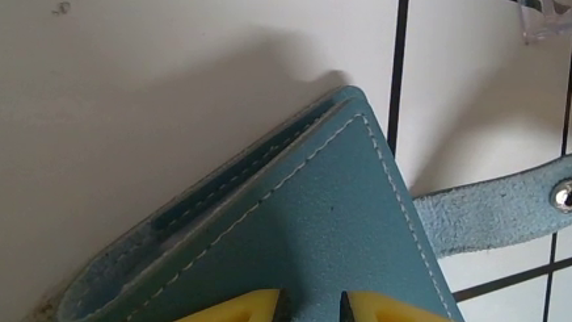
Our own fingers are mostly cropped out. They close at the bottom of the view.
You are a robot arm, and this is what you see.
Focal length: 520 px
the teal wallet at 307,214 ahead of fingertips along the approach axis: 12 mm.
